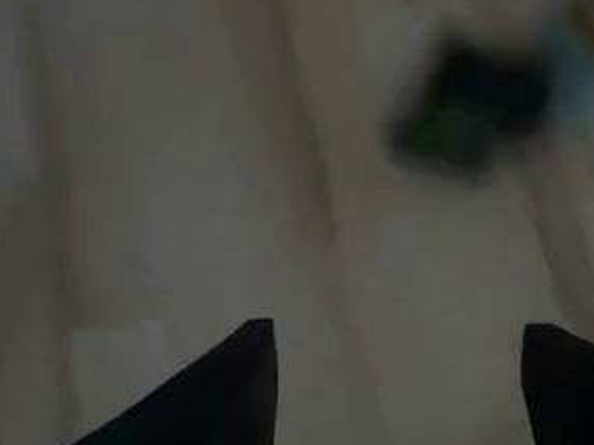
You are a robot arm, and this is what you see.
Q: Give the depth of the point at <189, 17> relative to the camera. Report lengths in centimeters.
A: 37.7 cm or so.
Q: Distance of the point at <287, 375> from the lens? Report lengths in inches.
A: Maybe 12.9 in.
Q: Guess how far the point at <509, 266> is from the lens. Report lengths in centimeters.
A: 36.0 cm.
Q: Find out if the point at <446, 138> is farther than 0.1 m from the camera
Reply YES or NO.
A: YES.
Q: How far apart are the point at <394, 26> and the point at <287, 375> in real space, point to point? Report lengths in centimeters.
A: Looks like 21.0 cm.
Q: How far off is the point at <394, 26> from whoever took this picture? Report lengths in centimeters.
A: I'd say 39.5 cm.
